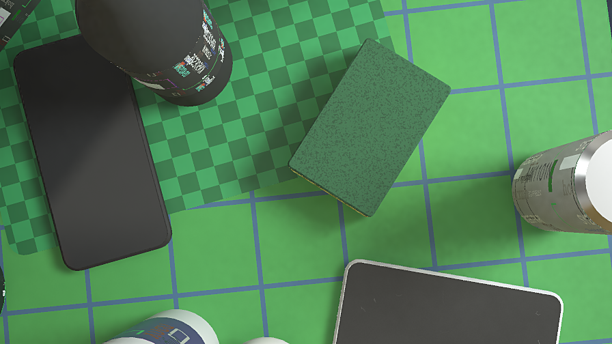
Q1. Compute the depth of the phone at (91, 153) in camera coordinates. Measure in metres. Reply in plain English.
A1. Close to 0.492 m.

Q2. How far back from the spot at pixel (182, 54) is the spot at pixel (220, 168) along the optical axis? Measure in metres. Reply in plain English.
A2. The spot at pixel (220, 168) sits 0.119 m further back.

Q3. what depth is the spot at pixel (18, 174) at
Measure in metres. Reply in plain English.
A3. Depth: 0.501 m.

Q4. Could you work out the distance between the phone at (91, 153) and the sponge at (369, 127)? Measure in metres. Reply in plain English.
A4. My estimate is 0.186 m.

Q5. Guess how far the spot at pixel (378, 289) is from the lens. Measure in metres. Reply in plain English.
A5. About 0.480 m.

